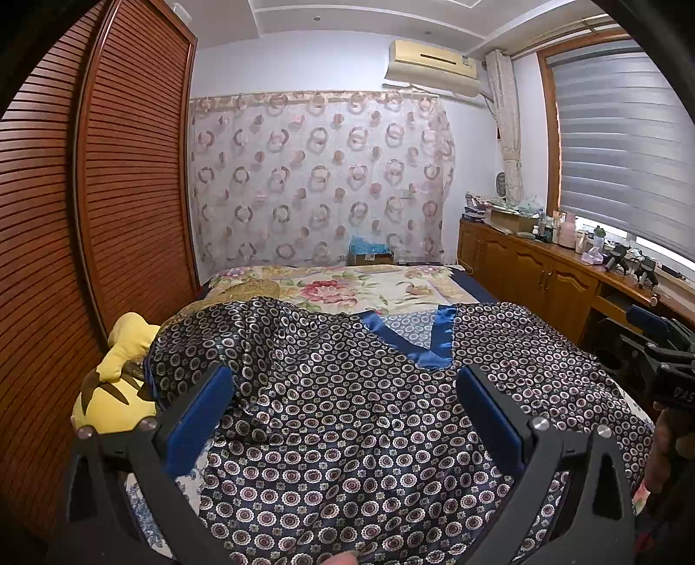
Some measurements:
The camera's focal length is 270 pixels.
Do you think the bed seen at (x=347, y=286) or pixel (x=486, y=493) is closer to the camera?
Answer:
Looking at the bed seen at (x=347, y=286) and pixel (x=486, y=493), the camera sits closer to pixel (x=486, y=493).
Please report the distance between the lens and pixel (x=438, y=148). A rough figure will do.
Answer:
Along the camera's viewing axis, pixel (x=438, y=148) is 7 ft out.
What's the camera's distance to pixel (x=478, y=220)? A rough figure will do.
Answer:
The distance from the camera to pixel (x=478, y=220) is 7 ft.
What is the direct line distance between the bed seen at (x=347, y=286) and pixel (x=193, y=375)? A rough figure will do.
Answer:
Straight-line distance, the bed seen at (x=347, y=286) to pixel (x=193, y=375): 4 ft.
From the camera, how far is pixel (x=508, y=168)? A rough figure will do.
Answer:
Seen from the camera, pixel (x=508, y=168) lies at a depth of 6 ft.
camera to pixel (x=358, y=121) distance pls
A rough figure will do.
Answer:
Relative to the camera, pixel (x=358, y=121) sits at a depth of 6 ft.
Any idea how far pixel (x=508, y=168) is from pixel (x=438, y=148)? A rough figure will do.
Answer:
The actual distance between pixel (x=508, y=168) and pixel (x=438, y=148) is close to 2 ft.
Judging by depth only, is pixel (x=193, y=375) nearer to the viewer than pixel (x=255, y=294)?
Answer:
yes
